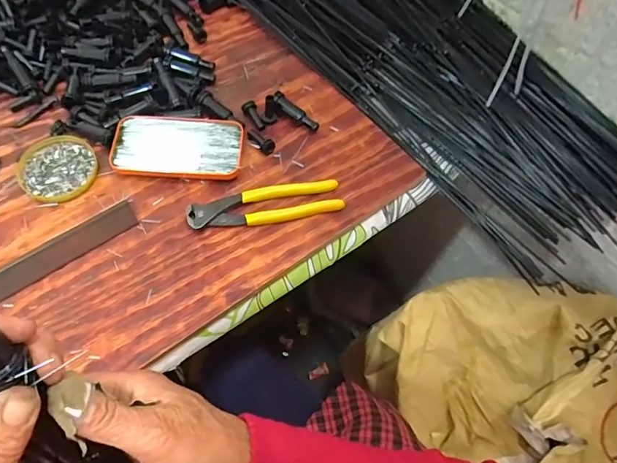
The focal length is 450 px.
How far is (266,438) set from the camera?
26.4 cm

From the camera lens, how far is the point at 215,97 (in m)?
0.56

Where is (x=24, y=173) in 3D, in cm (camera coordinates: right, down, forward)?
(-31.6, -6.5, 47.9)

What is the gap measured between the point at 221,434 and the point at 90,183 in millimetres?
350

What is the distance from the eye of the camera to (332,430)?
0.54 m

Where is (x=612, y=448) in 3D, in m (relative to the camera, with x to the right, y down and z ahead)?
(0.406, 0.292, 0.650)

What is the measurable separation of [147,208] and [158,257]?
6.5 centimetres

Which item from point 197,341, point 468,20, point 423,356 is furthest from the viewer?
point 423,356

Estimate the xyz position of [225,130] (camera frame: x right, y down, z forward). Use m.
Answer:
(-0.098, -0.119, 0.527)

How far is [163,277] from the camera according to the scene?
1.463 ft

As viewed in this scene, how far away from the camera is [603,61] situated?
55.5 cm

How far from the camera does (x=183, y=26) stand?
0.62m

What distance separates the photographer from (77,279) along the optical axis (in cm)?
43.5

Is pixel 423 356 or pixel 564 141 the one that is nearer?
pixel 564 141

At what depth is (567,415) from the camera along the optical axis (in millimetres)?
683

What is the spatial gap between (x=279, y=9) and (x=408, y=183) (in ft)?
1.03

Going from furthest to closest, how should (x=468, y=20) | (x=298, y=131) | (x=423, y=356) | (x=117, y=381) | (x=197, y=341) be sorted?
(x=423, y=356), (x=468, y=20), (x=298, y=131), (x=197, y=341), (x=117, y=381)

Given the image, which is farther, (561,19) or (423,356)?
(423,356)

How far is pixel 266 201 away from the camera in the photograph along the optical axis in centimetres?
49.8

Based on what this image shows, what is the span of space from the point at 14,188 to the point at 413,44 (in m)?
0.52

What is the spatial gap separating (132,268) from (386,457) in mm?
293

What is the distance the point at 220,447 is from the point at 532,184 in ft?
1.54

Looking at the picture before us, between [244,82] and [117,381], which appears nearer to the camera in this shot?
[117,381]
